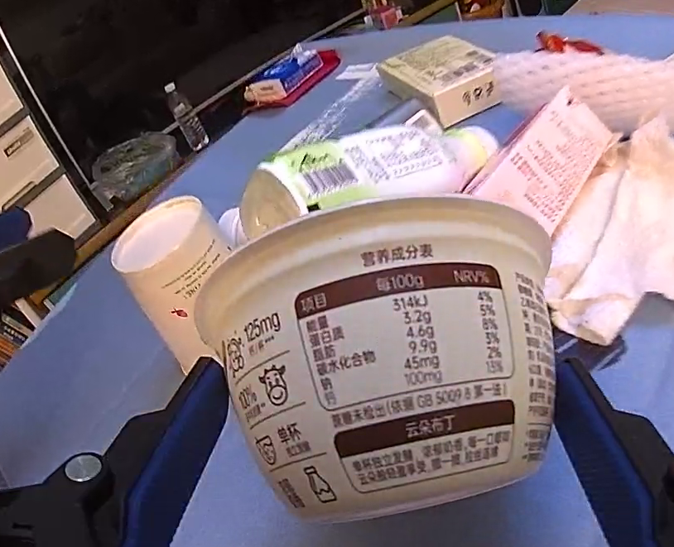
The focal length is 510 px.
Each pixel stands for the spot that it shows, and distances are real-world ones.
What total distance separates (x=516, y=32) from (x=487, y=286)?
0.422m

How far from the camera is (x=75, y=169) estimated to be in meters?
1.425

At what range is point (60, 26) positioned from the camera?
1319mm

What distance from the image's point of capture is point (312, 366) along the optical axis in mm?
91

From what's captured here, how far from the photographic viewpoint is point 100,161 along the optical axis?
1.528 meters

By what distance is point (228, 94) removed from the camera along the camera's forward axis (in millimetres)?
1791

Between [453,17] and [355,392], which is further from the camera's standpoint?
[453,17]

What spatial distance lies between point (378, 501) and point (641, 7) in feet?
8.058

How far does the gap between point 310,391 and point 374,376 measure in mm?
12

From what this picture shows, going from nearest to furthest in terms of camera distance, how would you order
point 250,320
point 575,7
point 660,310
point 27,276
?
point 250,320 → point 27,276 → point 660,310 → point 575,7

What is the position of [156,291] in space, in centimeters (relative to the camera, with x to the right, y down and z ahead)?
(-8.4, 0.9, 22.7)

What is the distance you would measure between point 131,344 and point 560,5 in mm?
2774

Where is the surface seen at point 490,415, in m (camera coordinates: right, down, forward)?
(0.028, 0.026, 0.088)

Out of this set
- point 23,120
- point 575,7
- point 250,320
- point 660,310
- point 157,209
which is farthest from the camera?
point 575,7

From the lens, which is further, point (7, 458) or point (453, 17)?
point (453, 17)

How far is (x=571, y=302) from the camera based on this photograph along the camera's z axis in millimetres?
198

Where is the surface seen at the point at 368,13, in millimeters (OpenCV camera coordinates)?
(115, -1108, 1976)

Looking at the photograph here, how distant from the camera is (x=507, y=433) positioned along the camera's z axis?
0.089 m

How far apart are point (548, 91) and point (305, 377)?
223 mm

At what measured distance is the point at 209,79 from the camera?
1.743m

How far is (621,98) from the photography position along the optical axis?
0.718 ft

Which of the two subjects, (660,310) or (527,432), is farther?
(660,310)

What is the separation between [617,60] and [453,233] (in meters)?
0.204
